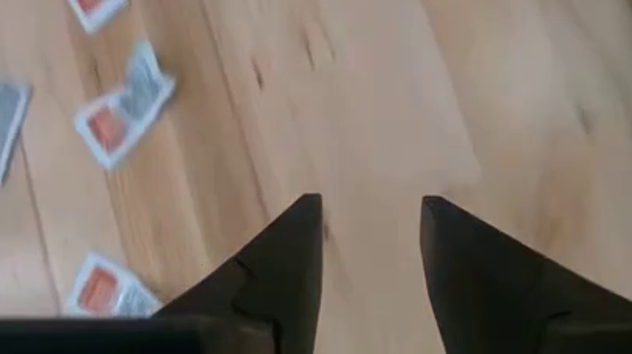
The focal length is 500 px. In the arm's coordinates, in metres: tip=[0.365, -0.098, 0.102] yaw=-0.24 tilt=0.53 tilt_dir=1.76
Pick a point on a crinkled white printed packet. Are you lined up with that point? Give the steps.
Crinkled white printed packet: at (112, 296)
Spot straight below the gripper: (410, 201)
Error right in the picture: about -0.146 m
Error up in the picture: about -0.047 m
Picture right, in the arm's axes = (cos(yaw), sin(yaw)) = (cos(-0.24), sin(-0.24)) = (0.971, -0.238)
Picture up, in the arm's axes = (-sin(yaw), cos(yaw)) = (0.238, 0.971)
Move = error right * picture right + error up * picture up = -0.146 * (0.971, -0.238) + (-0.047) * (0.238, 0.971) = (-0.153, -0.011) m
Goal = tip + move = (0.365, -0.098) + (-0.153, -0.011) = (0.212, -0.109) m
Length of the move = sqrt((-0.153)^2 + (-0.011)^2) = 0.153 m
Lined up (within 0.02 m)? 0.153 >= 0.02, so no
